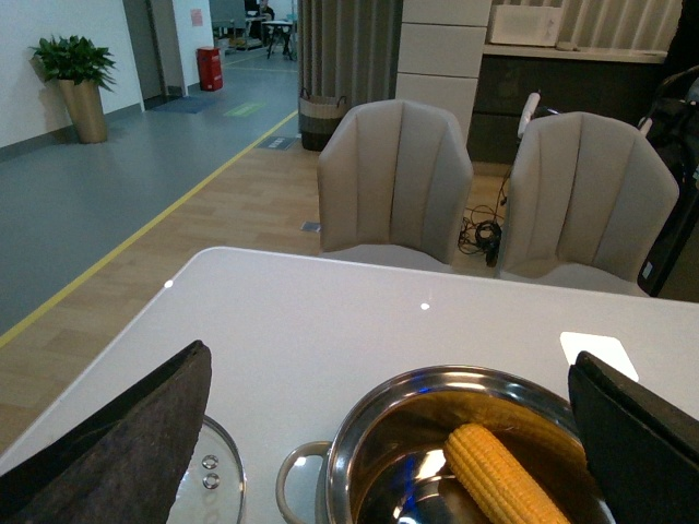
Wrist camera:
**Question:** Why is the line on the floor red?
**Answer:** The line on the floor is actually yellow, not red.

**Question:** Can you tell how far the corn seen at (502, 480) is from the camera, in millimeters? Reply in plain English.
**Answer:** Along the camera's viewing axis, the corn seen at (502, 480) is 362 mm out.

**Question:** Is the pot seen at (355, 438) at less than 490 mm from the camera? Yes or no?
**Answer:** yes

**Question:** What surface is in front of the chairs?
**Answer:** A white tabletop

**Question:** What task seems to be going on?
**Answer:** The gripper seems to be putting corn into a metal pot or taking it out.

